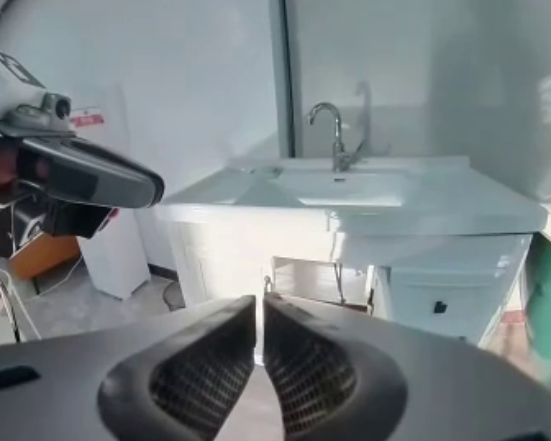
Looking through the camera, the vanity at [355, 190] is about 849 millimetres away.
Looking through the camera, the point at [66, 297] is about 1344 millimetres away.
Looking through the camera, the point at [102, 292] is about 1429 millimetres away.
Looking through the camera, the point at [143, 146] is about 1199 millimetres away.
